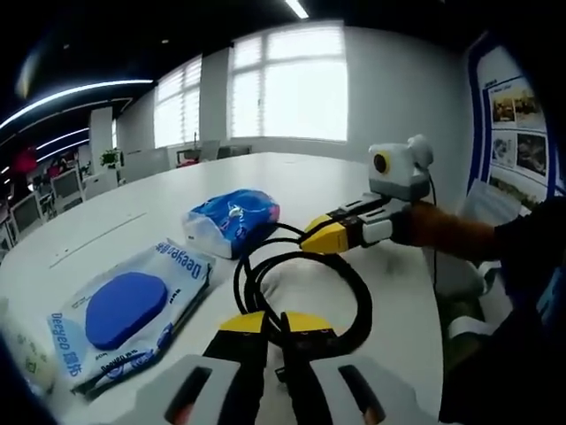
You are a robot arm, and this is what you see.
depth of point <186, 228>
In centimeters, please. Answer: 25.4 cm.
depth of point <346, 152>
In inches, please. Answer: 74.4 in.
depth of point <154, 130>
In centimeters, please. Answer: 323.3 cm.
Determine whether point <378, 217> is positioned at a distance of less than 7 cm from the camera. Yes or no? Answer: No.
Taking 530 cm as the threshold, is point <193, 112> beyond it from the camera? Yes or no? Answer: No.
